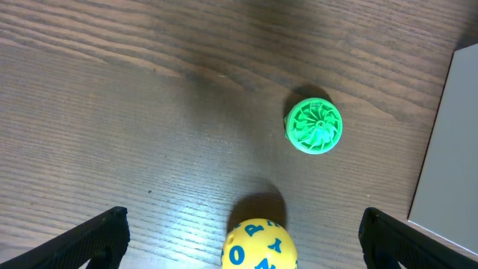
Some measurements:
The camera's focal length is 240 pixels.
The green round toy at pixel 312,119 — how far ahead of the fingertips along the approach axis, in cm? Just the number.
13.4
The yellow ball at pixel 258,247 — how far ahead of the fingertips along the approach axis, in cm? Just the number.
6.0
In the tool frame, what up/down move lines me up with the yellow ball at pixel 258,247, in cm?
down 8.9
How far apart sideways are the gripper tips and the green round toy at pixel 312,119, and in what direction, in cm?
right 6.5
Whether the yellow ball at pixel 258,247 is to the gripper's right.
Yep.
